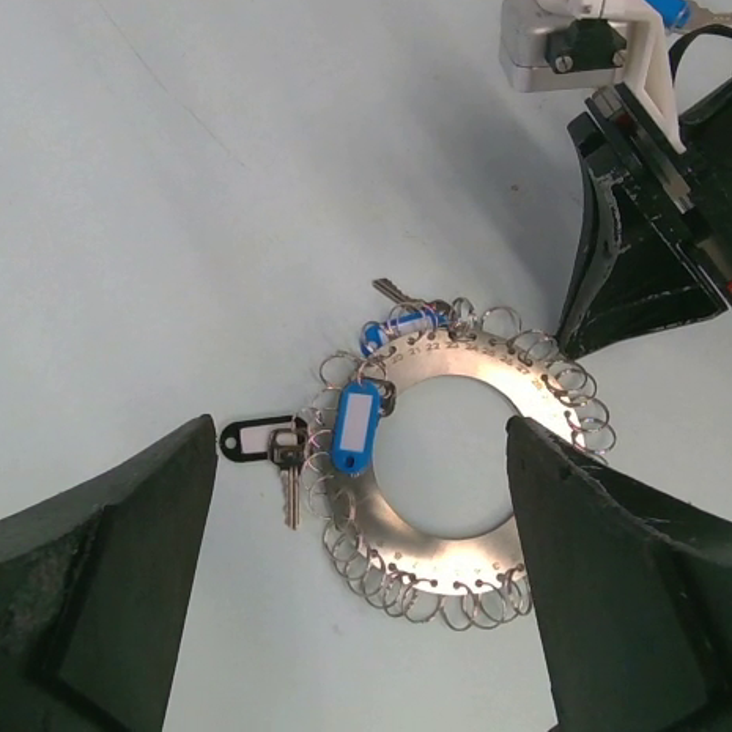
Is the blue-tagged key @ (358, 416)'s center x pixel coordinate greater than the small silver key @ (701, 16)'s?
no

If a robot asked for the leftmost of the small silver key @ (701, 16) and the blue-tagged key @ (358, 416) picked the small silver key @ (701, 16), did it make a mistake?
yes

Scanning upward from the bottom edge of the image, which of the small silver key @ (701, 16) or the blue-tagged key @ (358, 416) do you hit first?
the blue-tagged key

